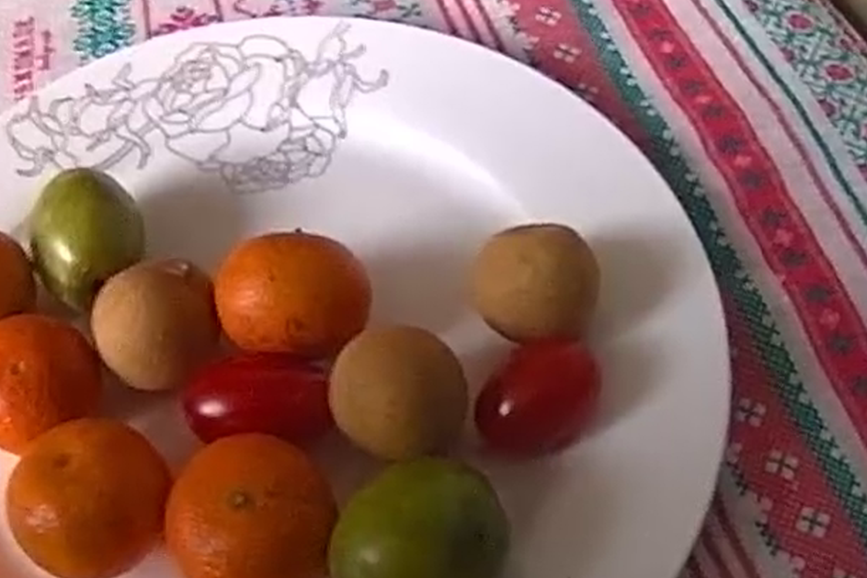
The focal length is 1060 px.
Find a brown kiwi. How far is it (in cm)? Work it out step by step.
Pixel: (398, 384)
Endpoints: (329, 393), (467, 393)
Size in the image = 467 - 329 = 138 px
Actual size: about 2.7 cm
Depth = focal length * actual size / size in the image = 1060 * 2.7 / 138 = 20.7 cm
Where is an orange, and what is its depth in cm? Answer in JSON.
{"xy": [247, 513], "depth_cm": 18.8}
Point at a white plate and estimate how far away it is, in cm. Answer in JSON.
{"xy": [398, 141], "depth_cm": 26.7}
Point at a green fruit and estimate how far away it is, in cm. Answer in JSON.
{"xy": [422, 544], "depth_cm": 18.3}
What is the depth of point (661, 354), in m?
0.227
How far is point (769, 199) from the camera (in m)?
0.259
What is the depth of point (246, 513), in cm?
18.8
